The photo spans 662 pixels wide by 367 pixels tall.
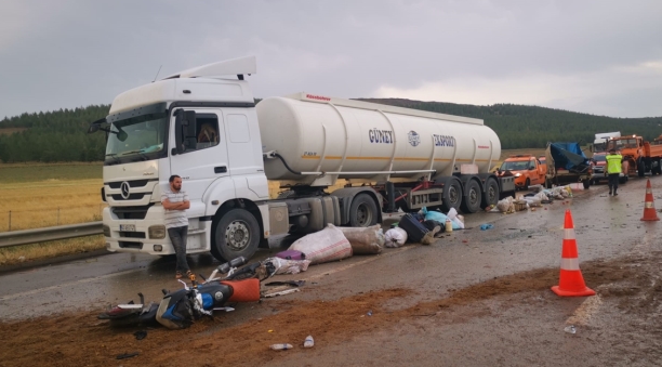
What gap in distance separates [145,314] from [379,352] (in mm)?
2562

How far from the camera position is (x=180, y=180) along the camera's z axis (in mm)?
8110

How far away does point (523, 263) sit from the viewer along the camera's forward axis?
7.69 metres

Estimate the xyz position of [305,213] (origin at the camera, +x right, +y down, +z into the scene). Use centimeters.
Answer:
(-54, 64, 1113)

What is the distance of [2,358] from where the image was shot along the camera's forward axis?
4.68 metres

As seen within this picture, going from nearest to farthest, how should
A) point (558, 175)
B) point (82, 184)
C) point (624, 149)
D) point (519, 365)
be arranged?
point (519, 365) → point (558, 175) → point (624, 149) → point (82, 184)

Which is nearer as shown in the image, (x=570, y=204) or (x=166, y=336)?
(x=166, y=336)

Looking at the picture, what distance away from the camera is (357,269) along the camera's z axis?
26.6ft

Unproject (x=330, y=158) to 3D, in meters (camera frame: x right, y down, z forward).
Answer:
(-0.01, -0.56, 11.79)

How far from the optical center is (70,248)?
1175cm

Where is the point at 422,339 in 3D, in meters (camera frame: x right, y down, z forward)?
(0.78, 1.34, 4.51)

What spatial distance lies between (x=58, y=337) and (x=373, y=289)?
3.50 metres

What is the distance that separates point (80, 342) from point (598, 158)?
27679 mm

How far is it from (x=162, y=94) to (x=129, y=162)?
4.17ft

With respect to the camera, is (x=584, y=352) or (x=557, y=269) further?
(x=557, y=269)

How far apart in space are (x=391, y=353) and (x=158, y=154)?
5.68 metres

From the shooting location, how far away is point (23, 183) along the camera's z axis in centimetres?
4710

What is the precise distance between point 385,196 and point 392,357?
10237 millimetres

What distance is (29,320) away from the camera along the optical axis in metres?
6.11

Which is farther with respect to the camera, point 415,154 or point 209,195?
point 415,154

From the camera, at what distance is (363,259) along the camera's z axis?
902cm

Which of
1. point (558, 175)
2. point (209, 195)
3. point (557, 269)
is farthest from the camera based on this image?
point (558, 175)

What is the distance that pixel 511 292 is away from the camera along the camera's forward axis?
5974 mm
